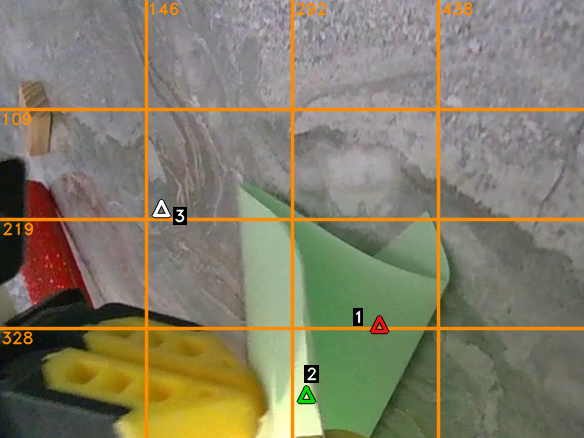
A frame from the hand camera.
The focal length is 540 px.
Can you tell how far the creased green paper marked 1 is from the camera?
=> 11.3 cm.
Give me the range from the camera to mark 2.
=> 13.9 cm.
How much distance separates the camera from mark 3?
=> 23.2 cm.
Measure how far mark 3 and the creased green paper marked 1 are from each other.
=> 14.2 cm.
